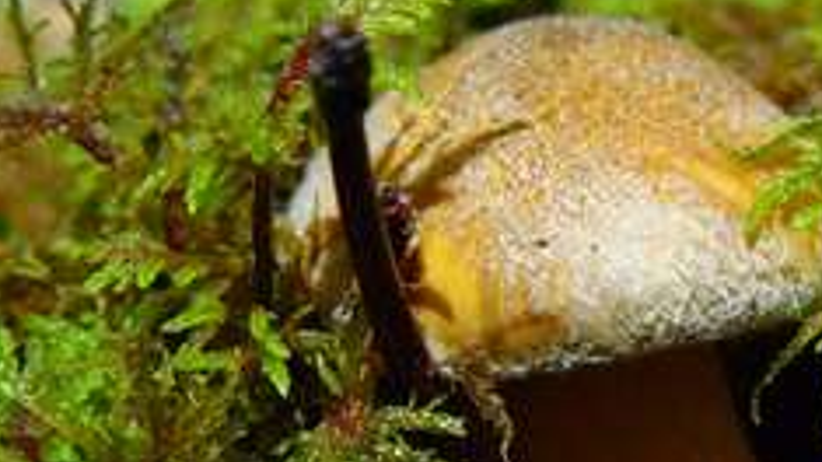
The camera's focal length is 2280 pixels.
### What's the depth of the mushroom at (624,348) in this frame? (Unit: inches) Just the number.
6.9

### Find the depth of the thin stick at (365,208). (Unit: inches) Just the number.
6.7

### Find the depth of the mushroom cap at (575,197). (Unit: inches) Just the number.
7.1

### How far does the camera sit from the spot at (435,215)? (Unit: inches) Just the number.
7.3

